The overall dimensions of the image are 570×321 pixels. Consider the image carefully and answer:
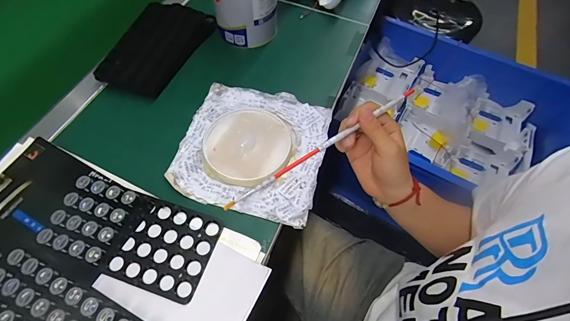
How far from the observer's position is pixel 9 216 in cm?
39.5

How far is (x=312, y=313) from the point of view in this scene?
1.739ft

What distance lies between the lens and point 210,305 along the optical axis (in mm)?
352

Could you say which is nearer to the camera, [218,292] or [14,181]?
[218,292]

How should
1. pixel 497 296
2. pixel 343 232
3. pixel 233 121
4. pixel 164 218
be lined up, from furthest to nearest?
pixel 343 232 > pixel 233 121 > pixel 164 218 > pixel 497 296

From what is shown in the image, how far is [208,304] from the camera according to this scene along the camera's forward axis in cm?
35.2

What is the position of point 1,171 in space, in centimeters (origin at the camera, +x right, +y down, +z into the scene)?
(-37.0, 1.5, 42.3)

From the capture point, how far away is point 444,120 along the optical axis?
79.1 centimetres

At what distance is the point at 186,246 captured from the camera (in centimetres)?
38.0

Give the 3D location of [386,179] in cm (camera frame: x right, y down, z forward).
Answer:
(11.5, 2.1, 36.9)

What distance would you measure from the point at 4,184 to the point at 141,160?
169mm

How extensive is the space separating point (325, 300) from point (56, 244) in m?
0.385

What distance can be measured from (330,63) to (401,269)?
1.239 ft

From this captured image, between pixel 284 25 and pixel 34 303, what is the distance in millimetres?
553

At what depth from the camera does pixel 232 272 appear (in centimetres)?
37.0

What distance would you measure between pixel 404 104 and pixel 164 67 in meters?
0.571

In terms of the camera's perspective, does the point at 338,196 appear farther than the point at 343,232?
Yes

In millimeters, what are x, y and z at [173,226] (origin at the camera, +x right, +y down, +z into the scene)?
(-134, 80, 391)

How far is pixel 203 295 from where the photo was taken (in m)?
0.357

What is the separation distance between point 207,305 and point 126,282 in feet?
0.312

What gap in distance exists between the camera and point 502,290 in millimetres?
266

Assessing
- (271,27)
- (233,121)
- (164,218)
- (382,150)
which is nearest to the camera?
(382,150)

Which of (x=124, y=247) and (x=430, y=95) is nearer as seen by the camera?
(x=124, y=247)
